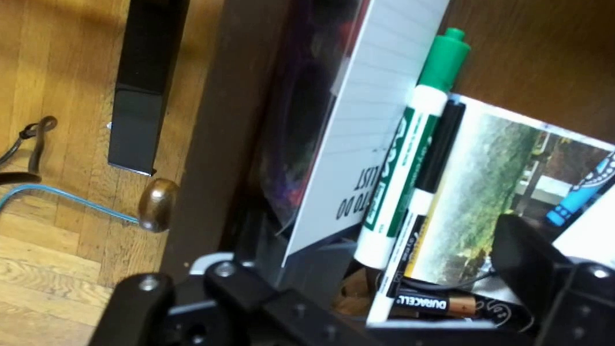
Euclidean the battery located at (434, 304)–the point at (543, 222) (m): 0.072
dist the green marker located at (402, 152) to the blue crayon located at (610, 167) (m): 0.108
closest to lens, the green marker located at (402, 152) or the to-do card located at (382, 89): to-do card
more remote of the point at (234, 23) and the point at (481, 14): point at (481, 14)
